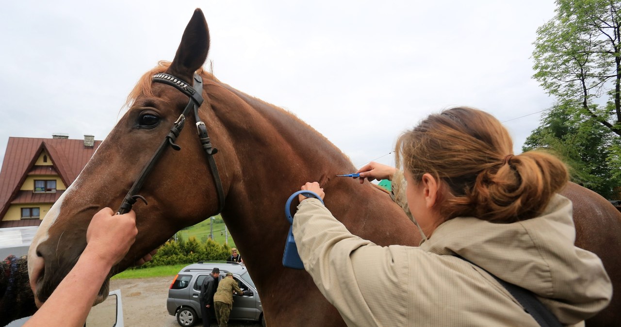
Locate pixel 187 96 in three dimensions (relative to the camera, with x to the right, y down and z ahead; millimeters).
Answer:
(-678, -369, 1675)

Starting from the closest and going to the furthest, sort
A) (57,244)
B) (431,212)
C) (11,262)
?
(431,212) < (57,244) < (11,262)

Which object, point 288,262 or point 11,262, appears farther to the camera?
point 11,262

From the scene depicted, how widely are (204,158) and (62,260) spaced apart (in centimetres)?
76

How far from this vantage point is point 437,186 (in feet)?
3.47

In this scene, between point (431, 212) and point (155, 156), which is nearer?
point (431, 212)

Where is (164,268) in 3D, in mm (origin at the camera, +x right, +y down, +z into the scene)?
(-10034, 7172, 20750)

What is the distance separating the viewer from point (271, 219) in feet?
5.90

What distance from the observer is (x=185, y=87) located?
1.67 m

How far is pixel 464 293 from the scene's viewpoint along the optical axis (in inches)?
32.4

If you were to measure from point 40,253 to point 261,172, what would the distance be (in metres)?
1.07

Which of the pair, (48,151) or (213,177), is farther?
(48,151)

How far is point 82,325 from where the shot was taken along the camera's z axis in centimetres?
96

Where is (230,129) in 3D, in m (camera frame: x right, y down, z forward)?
(-0.47, -0.20, 1.78)

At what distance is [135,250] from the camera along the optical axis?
152 cm

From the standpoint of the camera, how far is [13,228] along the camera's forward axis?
20.1ft

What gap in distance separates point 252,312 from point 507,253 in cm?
982

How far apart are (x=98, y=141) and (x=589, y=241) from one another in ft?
122

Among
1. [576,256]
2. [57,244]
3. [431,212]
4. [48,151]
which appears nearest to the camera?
[576,256]

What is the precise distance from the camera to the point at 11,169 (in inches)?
989

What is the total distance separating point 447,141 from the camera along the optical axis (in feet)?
3.38

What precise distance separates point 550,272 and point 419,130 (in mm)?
601

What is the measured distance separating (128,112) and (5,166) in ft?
112
